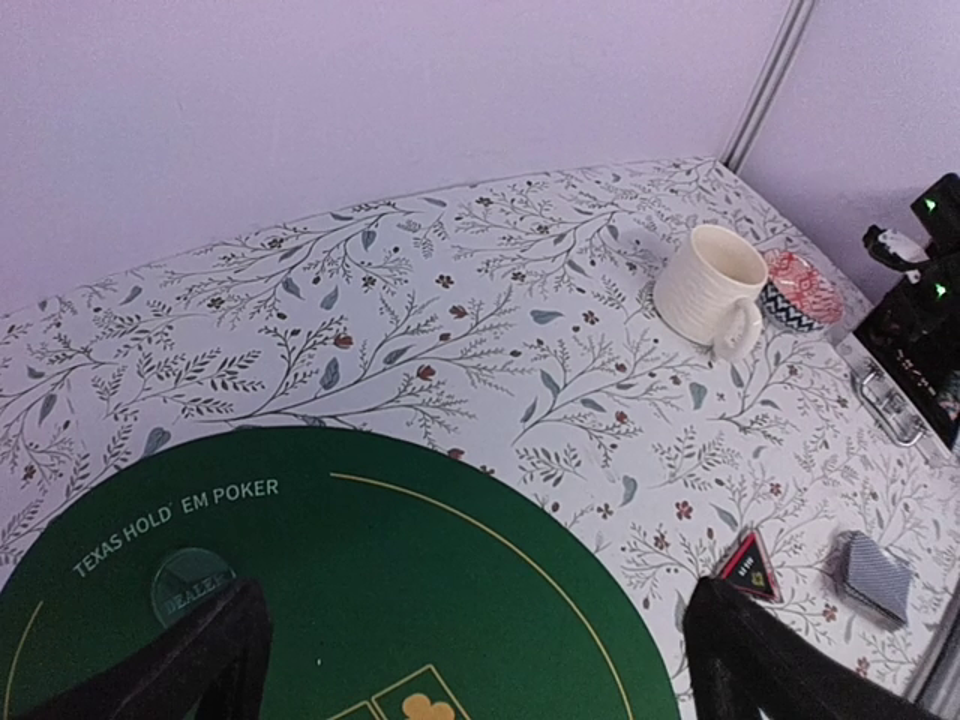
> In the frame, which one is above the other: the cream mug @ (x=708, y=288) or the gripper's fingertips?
the cream mug @ (x=708, y=288)
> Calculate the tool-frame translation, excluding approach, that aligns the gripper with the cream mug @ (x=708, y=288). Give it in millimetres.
right by 211, then down by 45
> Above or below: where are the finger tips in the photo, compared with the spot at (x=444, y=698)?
above
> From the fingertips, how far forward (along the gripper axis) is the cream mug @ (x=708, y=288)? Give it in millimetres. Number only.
356
